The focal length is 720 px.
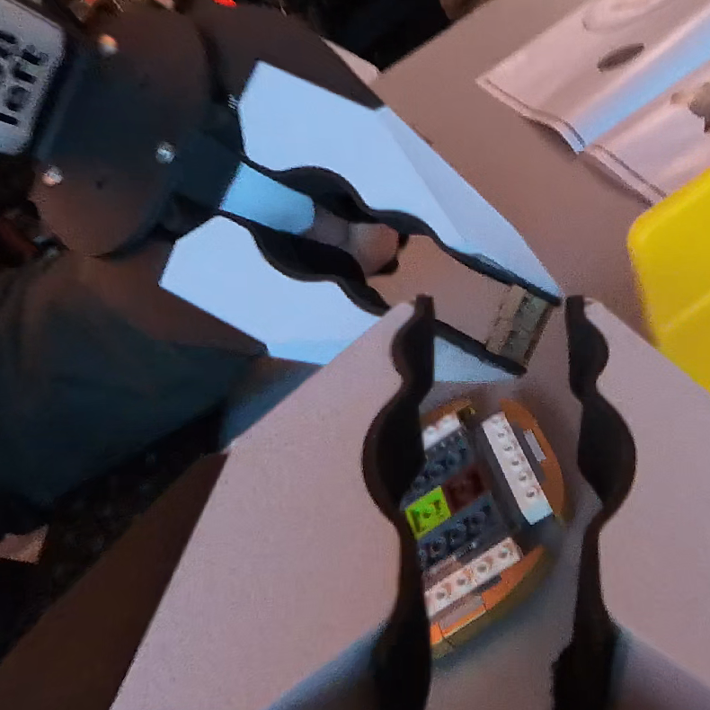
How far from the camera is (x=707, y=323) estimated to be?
0.159 metres

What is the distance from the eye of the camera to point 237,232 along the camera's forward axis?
20.0 centimetres

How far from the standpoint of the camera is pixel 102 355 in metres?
0.359

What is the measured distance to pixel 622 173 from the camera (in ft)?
1.126

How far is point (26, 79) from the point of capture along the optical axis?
8.80 inches

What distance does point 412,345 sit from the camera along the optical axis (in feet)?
0.396

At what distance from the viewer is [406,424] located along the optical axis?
104 millimetres

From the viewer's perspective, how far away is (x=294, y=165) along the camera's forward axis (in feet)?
0.630

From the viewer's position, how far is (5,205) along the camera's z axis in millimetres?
3345
